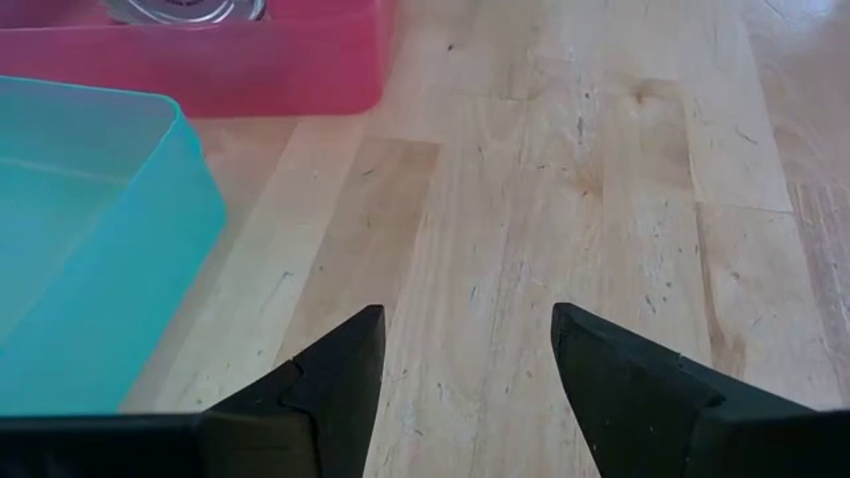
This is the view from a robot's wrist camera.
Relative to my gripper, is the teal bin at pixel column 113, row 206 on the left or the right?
left
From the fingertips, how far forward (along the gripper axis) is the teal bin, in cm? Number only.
5.7
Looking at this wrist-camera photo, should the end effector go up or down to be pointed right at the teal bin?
up
